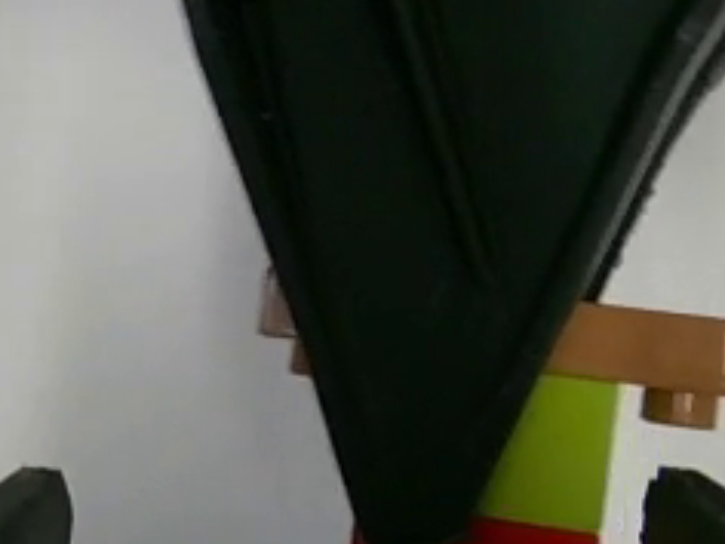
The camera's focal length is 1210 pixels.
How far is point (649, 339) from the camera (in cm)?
14.6
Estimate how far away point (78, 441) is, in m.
0.357
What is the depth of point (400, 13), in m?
0.137
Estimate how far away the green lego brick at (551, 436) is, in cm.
15.1
